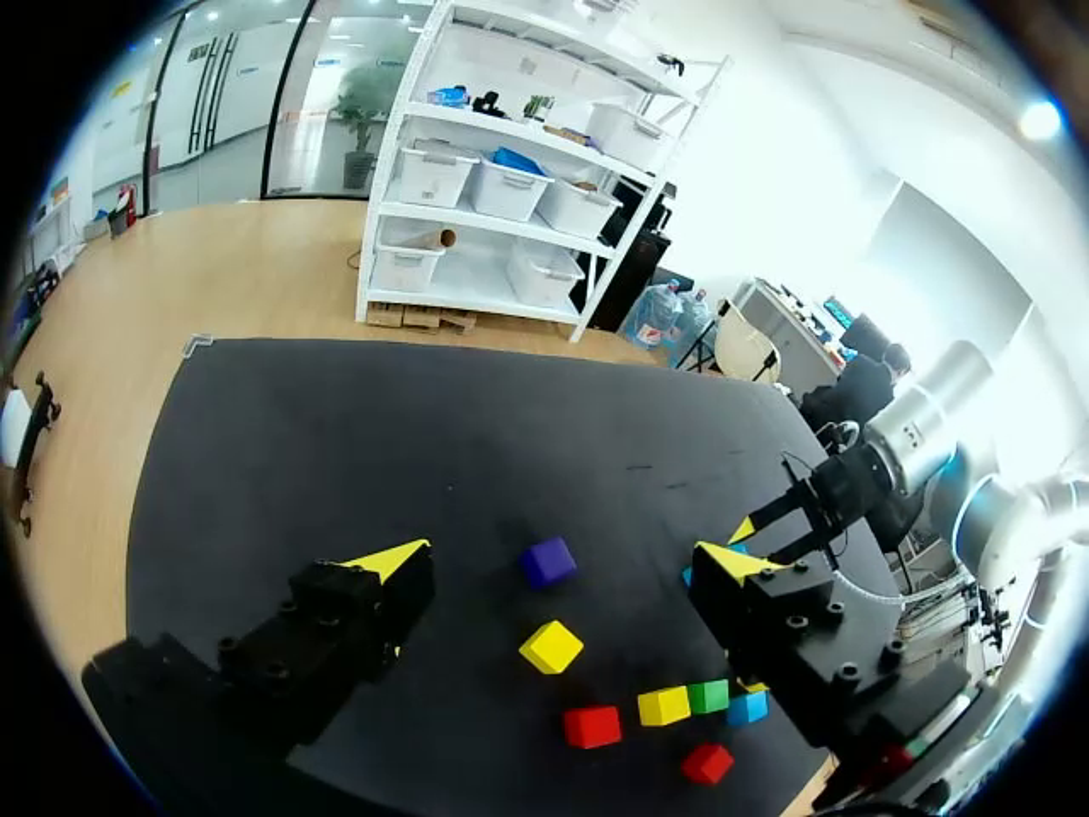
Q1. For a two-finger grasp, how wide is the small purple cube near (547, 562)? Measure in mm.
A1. 38 mm

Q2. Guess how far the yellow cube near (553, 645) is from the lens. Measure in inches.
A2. 8.4 in

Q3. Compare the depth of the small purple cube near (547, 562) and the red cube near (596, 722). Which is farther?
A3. the small purple cube

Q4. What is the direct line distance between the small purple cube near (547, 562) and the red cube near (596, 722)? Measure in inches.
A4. 5.2 in

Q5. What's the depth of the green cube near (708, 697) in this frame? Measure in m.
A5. 0.214 m

